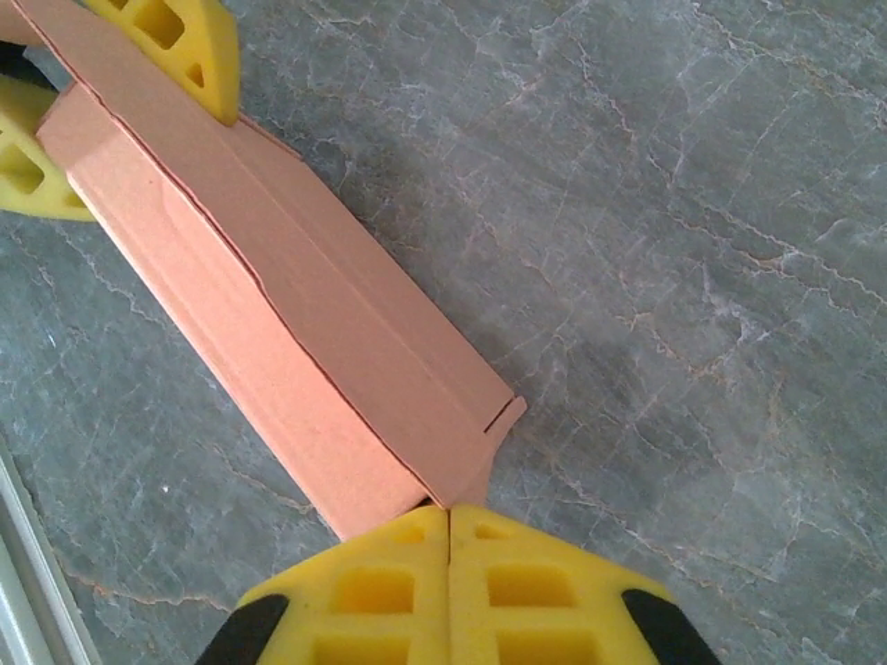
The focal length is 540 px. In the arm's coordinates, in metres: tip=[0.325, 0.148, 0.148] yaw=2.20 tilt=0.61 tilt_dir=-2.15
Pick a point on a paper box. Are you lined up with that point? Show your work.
Paper box: pixel (349, 373)
Where the gripper would land if lowered straight down: (528, 449)
Offset right in the picture ≈ -0.032 m
Offset up in the picture ≈ 0.028 m
Picture right, in the arm's axes = (cos(yaw), sin(yaw)) = (cos(2.20), sin(2.20)) = (-0.589, 0.808)
Picture up, in the arm's axes = (-sin(yaw), cos(yaw)) = (-0.808, -0.589)
Move = offset right × picture right + offset up × picture up = -0.032 × (-0.589, 0.808) + 0.028 × (-0.808, -0.589) = (-0.004, -0.042) m
Goal = tip + move = (0.325, 0.148) + (-0.004, -0.042) = (0.321, 0.106) m
Length of the move = √((-0.004)² + (-0.042)²) = 0.042 m
Lined up (within 0.02 m)? 0.042 ≥ 0.02, so no
